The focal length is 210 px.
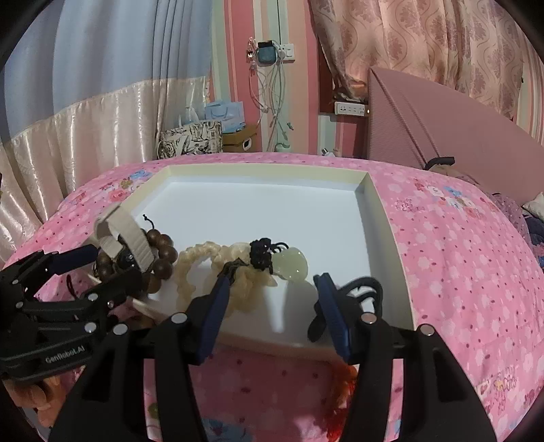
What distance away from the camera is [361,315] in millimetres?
76

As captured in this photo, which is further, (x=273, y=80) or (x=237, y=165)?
(x=273, y=80)

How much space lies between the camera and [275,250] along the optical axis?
17.9cm

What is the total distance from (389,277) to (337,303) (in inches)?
3.59

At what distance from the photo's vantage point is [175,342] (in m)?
0.060

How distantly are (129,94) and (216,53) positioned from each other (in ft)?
1.969

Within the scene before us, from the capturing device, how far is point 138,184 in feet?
1.149

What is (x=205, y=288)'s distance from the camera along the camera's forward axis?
0.554 ft

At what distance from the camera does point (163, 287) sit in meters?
0.168

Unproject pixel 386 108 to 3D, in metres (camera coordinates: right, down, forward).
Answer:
(0.490, -0.492, 0.704)

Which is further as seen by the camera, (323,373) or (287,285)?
(287,285)

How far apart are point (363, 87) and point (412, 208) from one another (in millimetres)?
862

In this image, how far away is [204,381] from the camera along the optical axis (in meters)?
0.105

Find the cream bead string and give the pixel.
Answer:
(211, 269)

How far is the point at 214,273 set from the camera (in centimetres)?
18.1

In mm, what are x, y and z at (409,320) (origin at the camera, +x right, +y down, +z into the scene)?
(88, 63, 103)

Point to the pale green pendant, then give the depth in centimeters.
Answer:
(291, 265), 17.2 centimeters

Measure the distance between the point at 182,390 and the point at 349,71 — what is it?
3.564ft

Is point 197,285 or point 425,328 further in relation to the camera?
point 197,285
